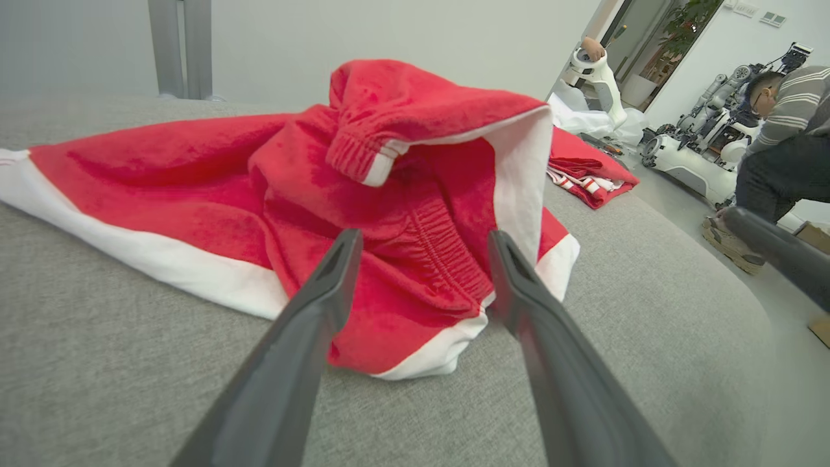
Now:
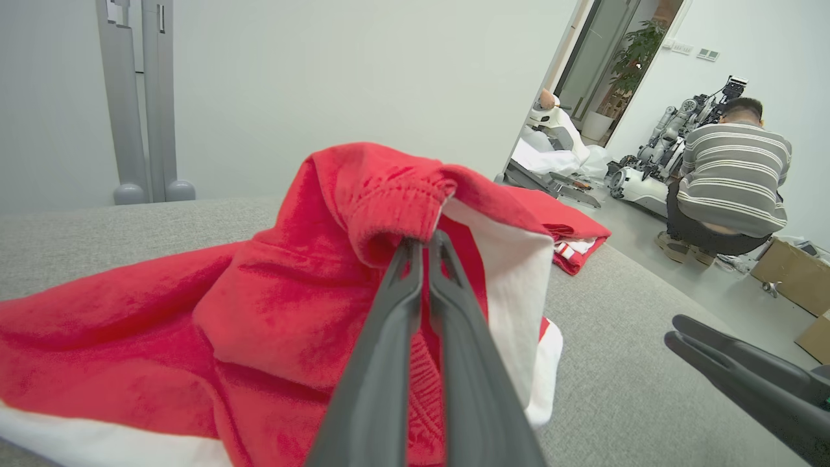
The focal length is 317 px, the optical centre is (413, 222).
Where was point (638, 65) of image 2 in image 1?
[693, 26]
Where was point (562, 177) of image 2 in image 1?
[593, 139]
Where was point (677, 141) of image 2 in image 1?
[722, 112]
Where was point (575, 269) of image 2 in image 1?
[598, 204]
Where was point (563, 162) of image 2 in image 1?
[597, 123]
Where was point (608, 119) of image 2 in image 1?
[651, 84]
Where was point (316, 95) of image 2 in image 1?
[350, 18]
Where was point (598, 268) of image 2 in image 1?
[621, 209]
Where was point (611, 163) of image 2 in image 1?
[646, 130]
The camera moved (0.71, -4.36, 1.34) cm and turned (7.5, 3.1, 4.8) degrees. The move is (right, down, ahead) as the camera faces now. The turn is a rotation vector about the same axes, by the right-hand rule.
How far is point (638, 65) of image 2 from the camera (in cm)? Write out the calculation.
Same point in image 1: (693, 26)
Lens distortion: too large to triangulate
Estimated depth ≈ 341.9 cm
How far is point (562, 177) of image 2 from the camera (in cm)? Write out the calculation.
Same point in image 1: (593, 139)
Lens distortion: small
Without the rotation = (593, 139) rotated by (-7.5, -3.1, -4.8) degrees = (561, 171)
Disparity in y = 171 − 177 = -6 px, too small to triangulate
Estimated depth ≈ 212.3 cm
